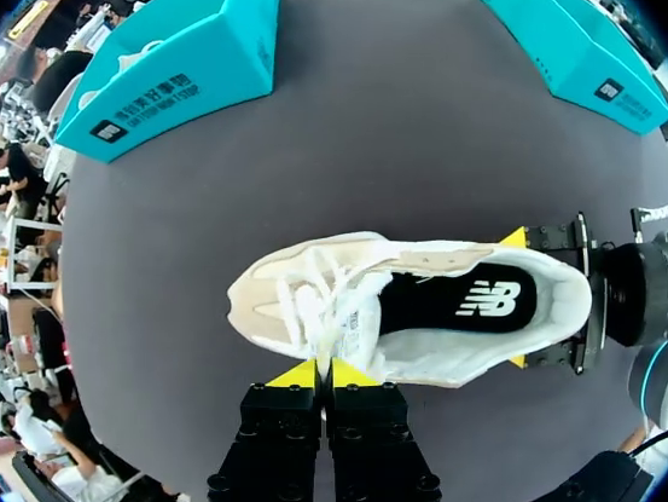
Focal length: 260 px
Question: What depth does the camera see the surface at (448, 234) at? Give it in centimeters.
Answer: About 23.2 cm

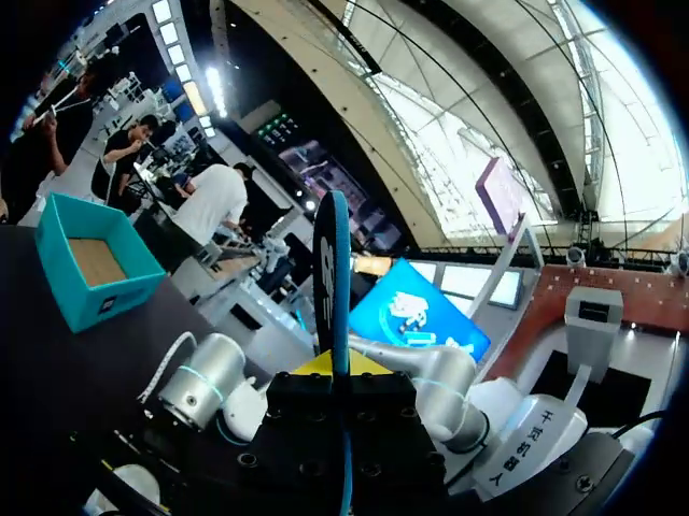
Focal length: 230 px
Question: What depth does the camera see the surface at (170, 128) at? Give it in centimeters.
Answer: About 343.0 cm

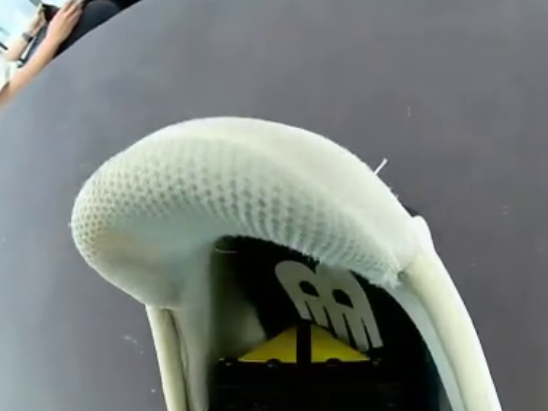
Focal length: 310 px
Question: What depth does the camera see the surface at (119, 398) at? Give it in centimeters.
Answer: About 15.4 cm

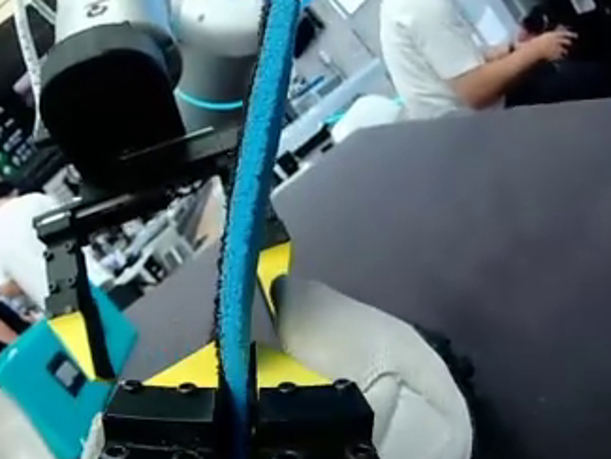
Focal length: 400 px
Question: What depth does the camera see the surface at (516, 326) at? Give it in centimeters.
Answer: About 19.3 cm

